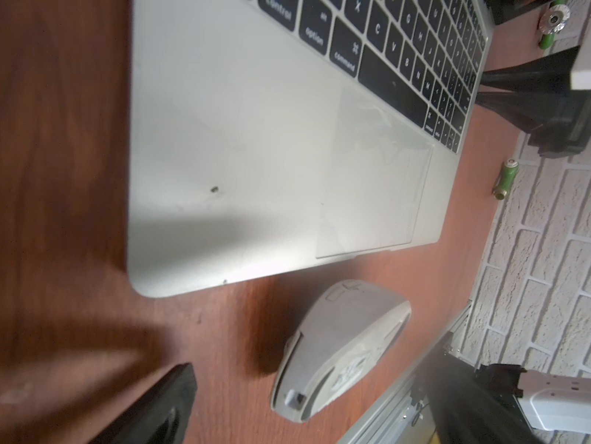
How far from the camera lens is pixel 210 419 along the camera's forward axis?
0.119 metres

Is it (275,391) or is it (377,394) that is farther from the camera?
(377,394)

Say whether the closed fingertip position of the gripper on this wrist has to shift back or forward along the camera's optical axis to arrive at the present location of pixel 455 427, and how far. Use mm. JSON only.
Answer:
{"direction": "back", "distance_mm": 19}

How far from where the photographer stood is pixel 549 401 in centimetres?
32.8

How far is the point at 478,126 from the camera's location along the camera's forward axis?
1.018ft

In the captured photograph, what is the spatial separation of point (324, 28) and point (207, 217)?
90mm

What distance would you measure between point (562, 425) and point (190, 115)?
570mm

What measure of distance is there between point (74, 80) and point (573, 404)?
574 mm

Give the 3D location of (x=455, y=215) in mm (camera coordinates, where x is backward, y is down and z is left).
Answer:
(-335, -8, -226)

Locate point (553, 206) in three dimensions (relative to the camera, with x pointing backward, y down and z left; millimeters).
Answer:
(-542, -35, -607)

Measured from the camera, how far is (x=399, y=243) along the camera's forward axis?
217 mm

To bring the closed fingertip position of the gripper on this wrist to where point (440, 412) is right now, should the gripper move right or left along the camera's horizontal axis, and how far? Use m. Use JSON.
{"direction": "right", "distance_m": 0.044}

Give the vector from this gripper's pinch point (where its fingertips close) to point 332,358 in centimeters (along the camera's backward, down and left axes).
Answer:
(-2.1, 0.7, -1.0)

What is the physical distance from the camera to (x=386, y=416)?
32.6 centimetres

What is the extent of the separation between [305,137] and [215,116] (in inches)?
1.66

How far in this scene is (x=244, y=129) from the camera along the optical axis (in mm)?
96

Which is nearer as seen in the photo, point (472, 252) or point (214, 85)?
point (214, 85)

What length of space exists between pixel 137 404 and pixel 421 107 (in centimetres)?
22.1

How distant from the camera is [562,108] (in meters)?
0.215

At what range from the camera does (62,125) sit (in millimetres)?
67

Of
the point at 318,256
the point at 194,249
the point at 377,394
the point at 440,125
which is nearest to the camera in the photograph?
the point at 194,249

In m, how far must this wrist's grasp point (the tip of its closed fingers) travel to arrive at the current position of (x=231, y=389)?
0.055

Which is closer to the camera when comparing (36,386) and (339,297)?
(36,386)

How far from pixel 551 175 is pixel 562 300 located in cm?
27.5

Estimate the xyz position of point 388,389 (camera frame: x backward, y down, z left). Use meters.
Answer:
(-0.309, 0.202, -0.121)

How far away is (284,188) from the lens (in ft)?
0.375

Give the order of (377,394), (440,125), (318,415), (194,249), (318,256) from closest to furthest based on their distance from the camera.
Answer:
(194,249)
(318,256)
(318,415)
(440,125)
(377,394)
